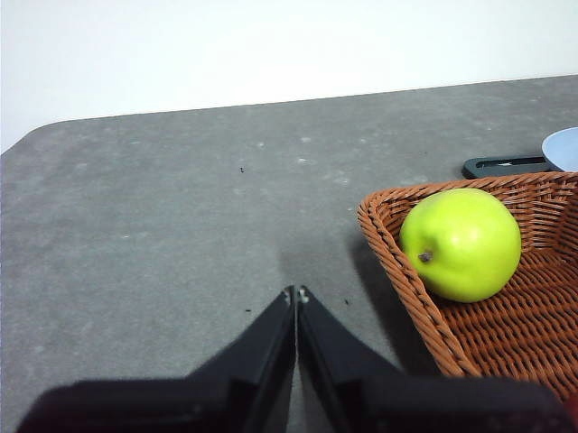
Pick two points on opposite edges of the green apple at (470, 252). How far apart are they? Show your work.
Actual size ≈ 7.2 cm
Edge pixels: (433, 194), (495, 292)
Size in pixels = √((495 − 433)² + (292 − 194)²) = 116 px
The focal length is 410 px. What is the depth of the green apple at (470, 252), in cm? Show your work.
Depth = focal length × actual size ÷ size in pixels = 410 × 7.2 ÷ 116 = 25.4 cm
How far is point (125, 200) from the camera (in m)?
0.455
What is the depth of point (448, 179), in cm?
46.4
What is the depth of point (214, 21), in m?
0.663
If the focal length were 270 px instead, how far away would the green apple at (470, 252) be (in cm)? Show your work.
Depth = focal length × actual size ÷ size in pixels = 270 × 7.2 ÷ 116 = 16.8 cm
